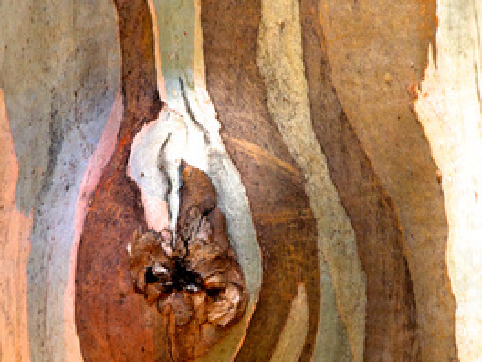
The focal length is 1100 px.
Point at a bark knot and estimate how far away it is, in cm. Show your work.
Pixel: (192, 271)
Edge pixels: (185, 165), (196, 357)
Span in the image = sqrt((196 - 185)^2 + (357 - 165)^2) = 192 px
True span ≈ 9.6 cm
Distance from the camera = focal length * true span / span in the image = 1100 * 9.6 / 192 = 55.0 cm
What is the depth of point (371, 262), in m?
0.59
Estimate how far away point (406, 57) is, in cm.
59.9
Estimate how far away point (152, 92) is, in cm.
57.9
